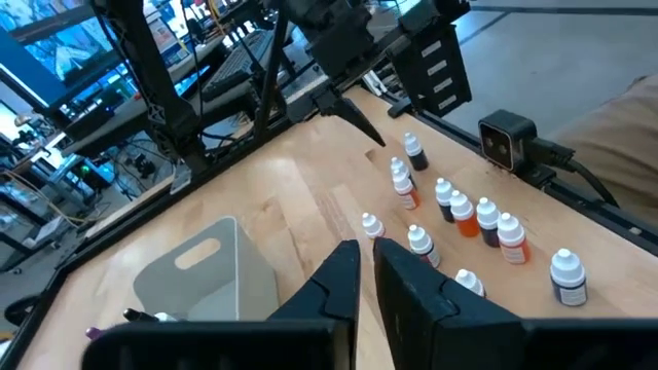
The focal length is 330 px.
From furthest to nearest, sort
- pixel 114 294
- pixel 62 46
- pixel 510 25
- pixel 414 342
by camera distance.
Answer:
pixel 510 25 → pixel 62 46 → pixel 114 294 → pixel 414 342

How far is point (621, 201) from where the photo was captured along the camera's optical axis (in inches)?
10.06

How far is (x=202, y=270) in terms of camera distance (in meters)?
0.386

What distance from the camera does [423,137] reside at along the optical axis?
43.7cm

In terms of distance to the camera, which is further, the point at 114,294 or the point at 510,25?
the point at 510,25

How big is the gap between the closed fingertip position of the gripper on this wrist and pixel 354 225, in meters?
0.271

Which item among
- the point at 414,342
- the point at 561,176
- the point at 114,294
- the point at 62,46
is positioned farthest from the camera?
the point at 62,46

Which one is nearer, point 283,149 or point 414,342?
point 414,342

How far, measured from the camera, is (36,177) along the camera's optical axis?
11.994 ft

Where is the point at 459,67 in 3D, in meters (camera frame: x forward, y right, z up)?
(0.710, 0.273, 0.260)

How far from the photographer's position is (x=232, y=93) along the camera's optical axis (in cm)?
86.8

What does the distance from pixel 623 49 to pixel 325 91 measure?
1987mm

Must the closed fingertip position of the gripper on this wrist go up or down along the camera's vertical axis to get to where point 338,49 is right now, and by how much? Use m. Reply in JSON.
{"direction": "up", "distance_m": 0.146}

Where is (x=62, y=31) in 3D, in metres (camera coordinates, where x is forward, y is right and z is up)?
(1.096, -0.895, 0.523)

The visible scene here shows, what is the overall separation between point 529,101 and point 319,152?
1.547m

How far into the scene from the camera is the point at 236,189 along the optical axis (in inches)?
23.25

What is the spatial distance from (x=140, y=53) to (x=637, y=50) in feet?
6.799

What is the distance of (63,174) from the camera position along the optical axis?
3824 millimetres

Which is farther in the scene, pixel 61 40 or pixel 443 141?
pixel 61 40

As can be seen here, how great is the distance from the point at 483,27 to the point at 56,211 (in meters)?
4.702

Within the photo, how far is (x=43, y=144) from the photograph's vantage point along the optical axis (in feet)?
12.518

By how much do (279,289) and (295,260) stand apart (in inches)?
1.48

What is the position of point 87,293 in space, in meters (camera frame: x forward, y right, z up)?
(0.572, -0.423, -0.182)

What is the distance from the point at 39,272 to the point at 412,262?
409.4cm

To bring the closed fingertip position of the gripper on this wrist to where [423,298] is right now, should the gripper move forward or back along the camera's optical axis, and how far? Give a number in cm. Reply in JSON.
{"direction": "back", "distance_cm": 4.3}

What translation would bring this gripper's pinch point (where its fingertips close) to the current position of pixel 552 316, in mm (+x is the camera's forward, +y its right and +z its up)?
(111, 138, -66)

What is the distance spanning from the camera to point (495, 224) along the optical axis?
0.259 metres
